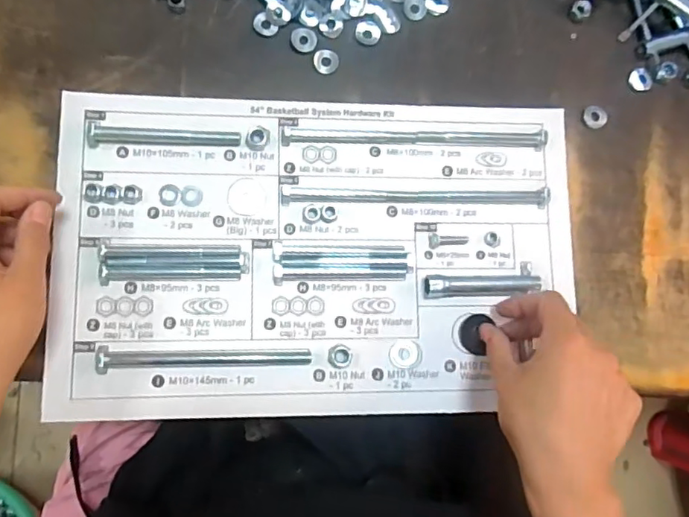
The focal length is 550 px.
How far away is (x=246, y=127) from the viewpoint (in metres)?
0.428

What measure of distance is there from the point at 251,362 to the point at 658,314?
32.7cm

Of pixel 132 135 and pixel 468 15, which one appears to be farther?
pixel 468 15

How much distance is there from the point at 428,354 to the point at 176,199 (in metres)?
0.225

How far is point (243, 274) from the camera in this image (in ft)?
1.354

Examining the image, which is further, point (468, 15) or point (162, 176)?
point (468, 15)

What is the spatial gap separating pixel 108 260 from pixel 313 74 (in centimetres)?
21.3

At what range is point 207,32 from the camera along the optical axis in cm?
43.6

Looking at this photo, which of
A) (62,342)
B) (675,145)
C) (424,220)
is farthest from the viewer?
(675,145)

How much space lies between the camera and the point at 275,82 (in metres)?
0.436

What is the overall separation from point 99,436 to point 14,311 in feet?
0.644

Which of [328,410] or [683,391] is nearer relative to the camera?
[328,410]

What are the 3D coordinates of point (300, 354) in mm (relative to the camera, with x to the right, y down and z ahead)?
(-33, 71, 410)

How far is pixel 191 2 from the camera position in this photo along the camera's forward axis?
0.436 metres

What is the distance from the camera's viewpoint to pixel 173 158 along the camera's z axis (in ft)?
1.372

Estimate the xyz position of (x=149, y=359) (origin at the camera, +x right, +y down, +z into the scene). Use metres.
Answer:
(-0.141, 0.073, 0.393)

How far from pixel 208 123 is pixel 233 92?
32mm

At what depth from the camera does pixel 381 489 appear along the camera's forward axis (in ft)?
1.318

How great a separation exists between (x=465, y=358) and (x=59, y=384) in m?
0.296

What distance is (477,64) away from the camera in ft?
1.533

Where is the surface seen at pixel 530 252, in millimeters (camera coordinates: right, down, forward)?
(147, -5, 444)

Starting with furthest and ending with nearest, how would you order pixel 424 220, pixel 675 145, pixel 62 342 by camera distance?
pixel 675 145, pixel 424 220, pixel 62 342

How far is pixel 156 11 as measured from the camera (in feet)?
1.424
